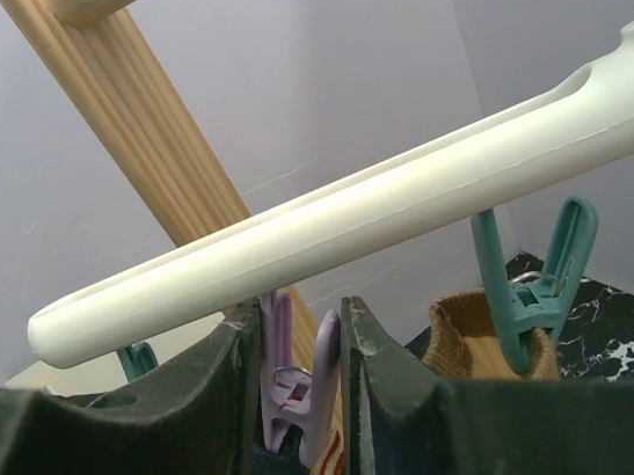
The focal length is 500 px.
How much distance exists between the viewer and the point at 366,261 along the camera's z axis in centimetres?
72.4

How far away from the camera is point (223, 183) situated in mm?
299

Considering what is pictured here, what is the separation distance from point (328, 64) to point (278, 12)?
84 mm

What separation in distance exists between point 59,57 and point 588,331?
65.5 centimetres

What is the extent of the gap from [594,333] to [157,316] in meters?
0.648

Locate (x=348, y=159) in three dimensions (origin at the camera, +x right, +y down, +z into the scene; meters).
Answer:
(0.041, -0.102, 0.663)

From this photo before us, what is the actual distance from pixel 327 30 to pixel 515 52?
0.235m

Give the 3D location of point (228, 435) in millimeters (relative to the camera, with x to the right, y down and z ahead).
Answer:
(-15, 34, 87)

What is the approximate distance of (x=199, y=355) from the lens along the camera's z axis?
0.096 m

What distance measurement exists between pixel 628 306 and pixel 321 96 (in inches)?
19.07

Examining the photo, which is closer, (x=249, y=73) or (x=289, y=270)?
(x=289, y=270)

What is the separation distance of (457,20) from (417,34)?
0.066m

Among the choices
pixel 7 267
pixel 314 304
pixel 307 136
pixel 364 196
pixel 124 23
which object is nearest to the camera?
pixel 364 196

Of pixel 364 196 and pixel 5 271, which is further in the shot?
pixel 5 271

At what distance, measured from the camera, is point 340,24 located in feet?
1.991

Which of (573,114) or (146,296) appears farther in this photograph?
(146,296)

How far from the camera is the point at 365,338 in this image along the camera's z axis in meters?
0.104

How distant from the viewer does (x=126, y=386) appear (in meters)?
0.081

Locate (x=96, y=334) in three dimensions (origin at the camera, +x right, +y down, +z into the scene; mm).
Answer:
(-62, 28, 143)

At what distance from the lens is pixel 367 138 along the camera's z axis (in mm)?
667

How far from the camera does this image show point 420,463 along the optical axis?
0.045 m

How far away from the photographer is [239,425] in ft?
0.312

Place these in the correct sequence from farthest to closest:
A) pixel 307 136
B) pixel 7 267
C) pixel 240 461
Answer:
pixel 307 136 → pixel 7 267 → pixel 240 461
